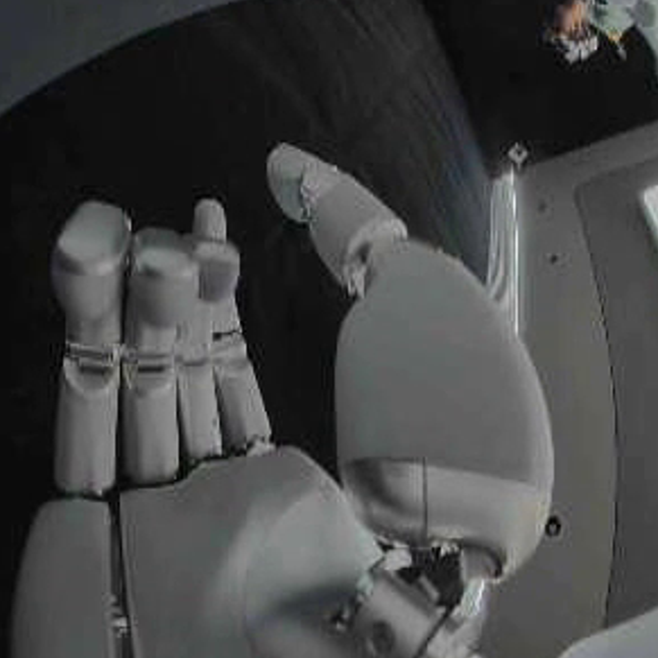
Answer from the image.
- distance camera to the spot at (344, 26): 110.6 cm.
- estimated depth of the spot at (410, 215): 130.1 cm.
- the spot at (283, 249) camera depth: 72.5 cm.
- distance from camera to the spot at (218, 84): 60.4 cm.
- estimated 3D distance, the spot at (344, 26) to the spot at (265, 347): 123.2 cm.
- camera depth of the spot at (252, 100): 68.4 cm.
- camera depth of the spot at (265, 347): 66.3 cm.
